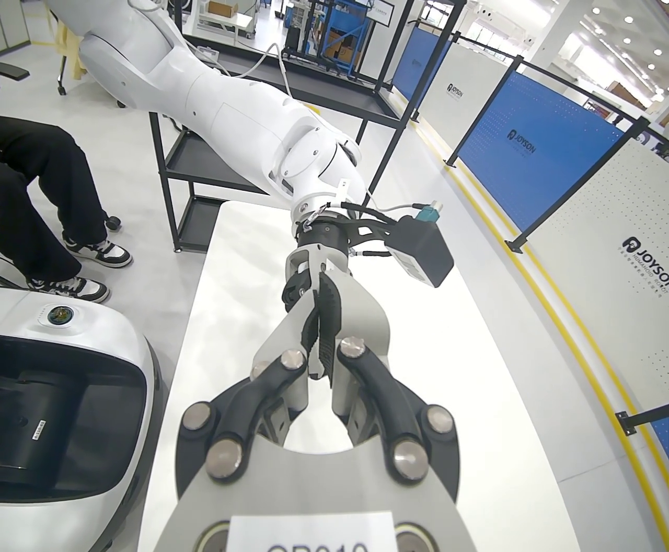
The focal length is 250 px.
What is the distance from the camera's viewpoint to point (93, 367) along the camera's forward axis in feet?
1.50

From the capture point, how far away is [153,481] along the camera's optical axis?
0.23m

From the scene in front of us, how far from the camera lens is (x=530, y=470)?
1.178 ft

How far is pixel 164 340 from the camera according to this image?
0.69 meters

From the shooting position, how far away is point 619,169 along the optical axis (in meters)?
1.11

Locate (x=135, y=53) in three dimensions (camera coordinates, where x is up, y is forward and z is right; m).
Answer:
(0.228, 0.260, -0.224)

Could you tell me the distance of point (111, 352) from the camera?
0.45 meters

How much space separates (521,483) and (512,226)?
5.118 feet

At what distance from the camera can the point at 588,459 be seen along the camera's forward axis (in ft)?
2.84

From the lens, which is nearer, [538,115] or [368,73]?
[538,115]

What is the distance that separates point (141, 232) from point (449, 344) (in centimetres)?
100.0

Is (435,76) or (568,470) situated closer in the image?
(568,470)

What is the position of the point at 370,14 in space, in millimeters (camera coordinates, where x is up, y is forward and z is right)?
(1845, 1845, 251)

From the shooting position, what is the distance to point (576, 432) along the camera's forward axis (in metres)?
0.92

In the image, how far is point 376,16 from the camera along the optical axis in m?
1.85

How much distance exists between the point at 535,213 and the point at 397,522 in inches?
71.65

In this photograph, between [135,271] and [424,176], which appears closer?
[135,271]

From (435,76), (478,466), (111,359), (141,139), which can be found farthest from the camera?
(435,76)

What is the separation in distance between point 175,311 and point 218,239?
46.3cm

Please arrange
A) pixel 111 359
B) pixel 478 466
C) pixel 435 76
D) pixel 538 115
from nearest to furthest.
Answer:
pixel 478 466 < pixel 111 359 < pixel 538 115 < pixel 435 76

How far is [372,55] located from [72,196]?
241.3 cm

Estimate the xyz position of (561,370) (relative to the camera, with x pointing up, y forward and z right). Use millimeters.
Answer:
(-488, 1085, 991)

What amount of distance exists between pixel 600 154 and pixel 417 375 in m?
1.55
